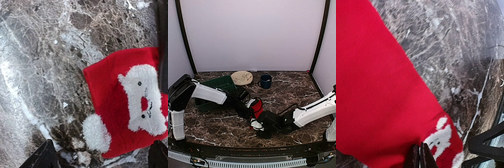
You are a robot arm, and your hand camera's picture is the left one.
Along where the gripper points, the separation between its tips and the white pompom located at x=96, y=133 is 1.9 centimetres.
